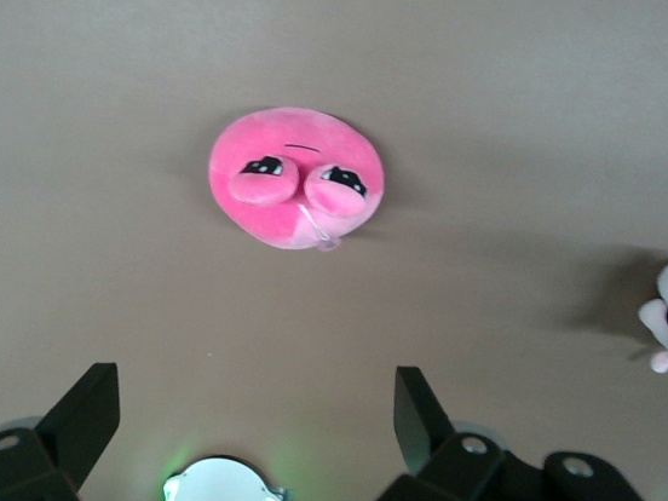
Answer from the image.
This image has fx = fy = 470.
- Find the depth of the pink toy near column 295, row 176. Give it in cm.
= 41.6
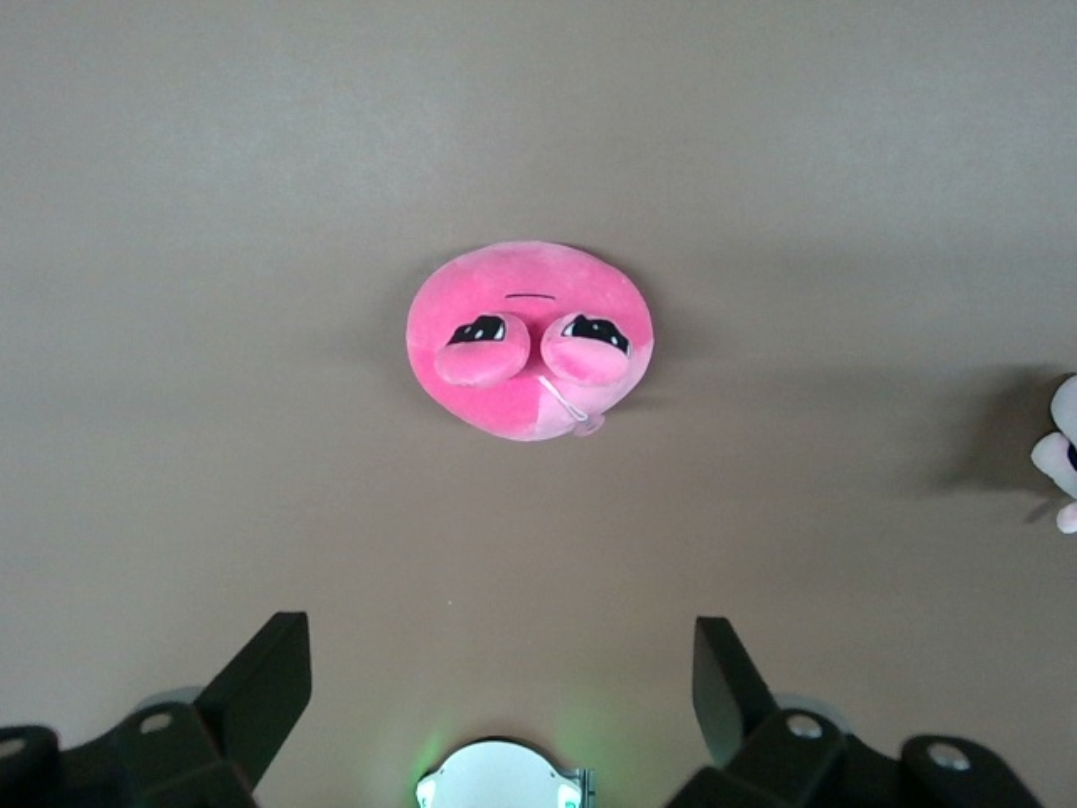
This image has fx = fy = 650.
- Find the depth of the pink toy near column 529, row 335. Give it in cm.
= 43.3
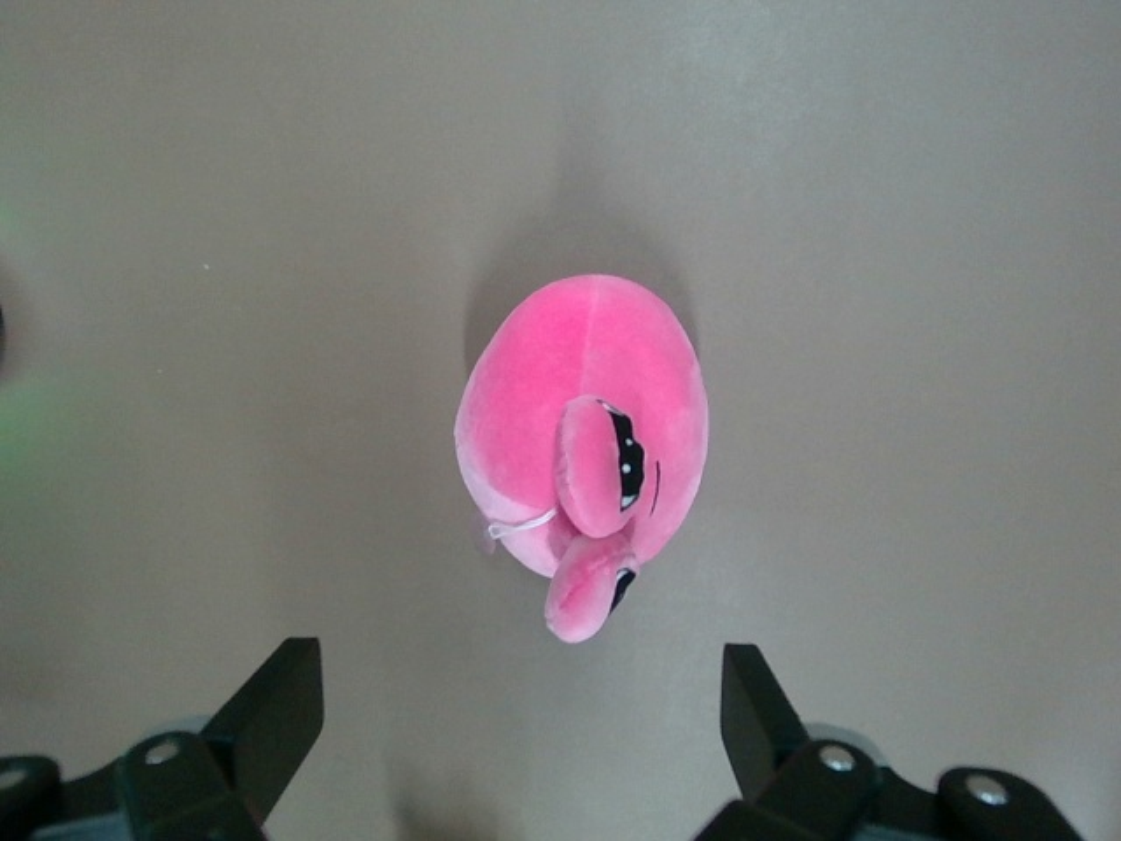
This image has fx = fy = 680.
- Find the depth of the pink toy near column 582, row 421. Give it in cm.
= 30.6
